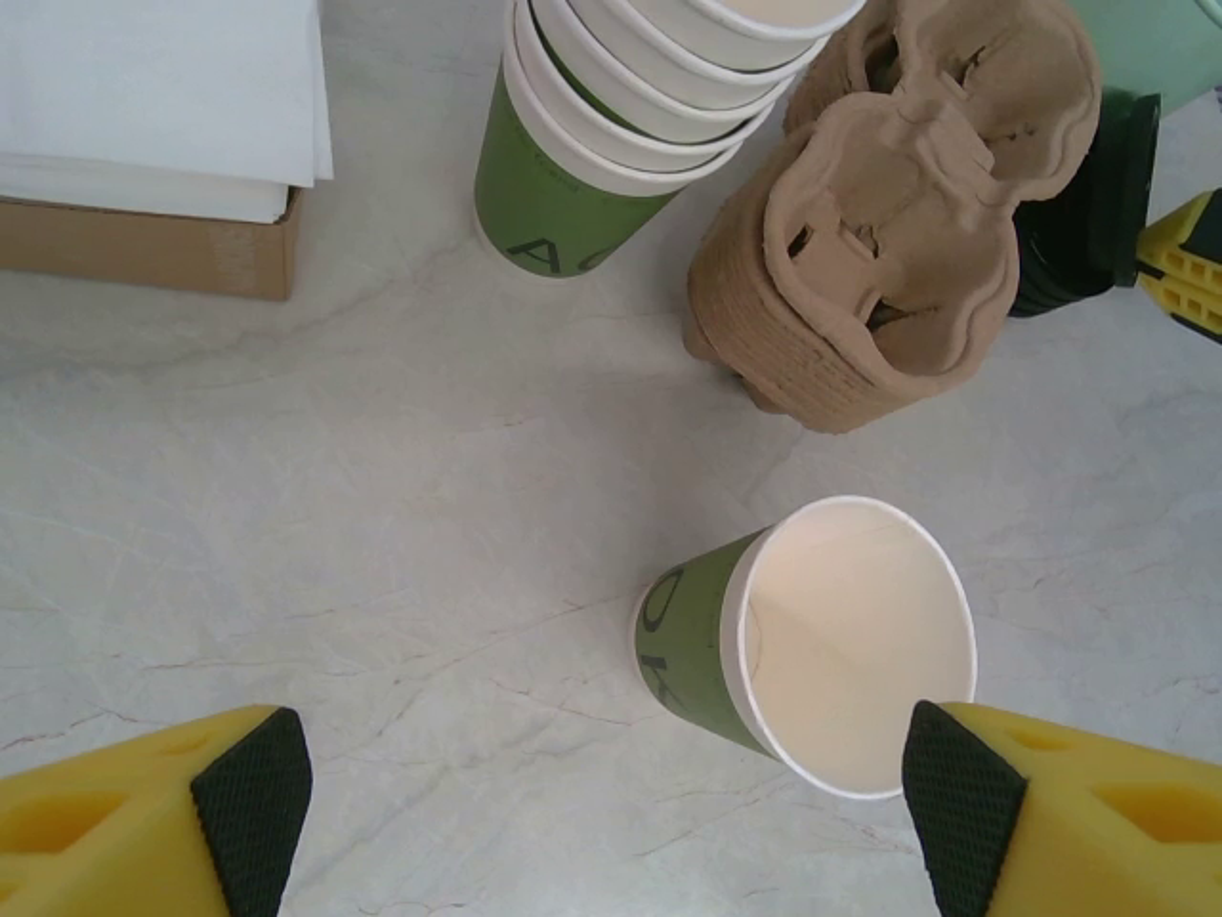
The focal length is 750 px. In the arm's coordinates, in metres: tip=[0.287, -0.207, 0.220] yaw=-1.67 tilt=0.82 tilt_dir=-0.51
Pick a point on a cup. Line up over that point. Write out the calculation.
Cup: pixel (795, 640)
Where the gripper would land: (384, 700)
Gap right in the picture ≈ 0.161 m
Gap up in the picture ≈ 0.021 m
Picture right, in the arm's axes = (cos(yaw), sin(yaw)) = (cos(-1.67), sin(-1.67)) = (-0.099, -0.995)
Picture up, in the arm's axes = (-sin(yaw), cos(yaw)) = (0.995, -0.099)
Move = gap right * picture right + gap up * picture up = 0.161 * (-0.099, -0.995) + 0.021 * (0.995, -0.099) = (0.005, -0.162) m
New position = tip + move = (0.287, -0.207) + (0.005, -0.162) = (0.292, -0.369) m
Length of the move = sqrt(0.005^2 + (-0.162)^2) = 0.162 m
Lined up before the move (within 0.02 m)? 0.162 >= 0.02, so no
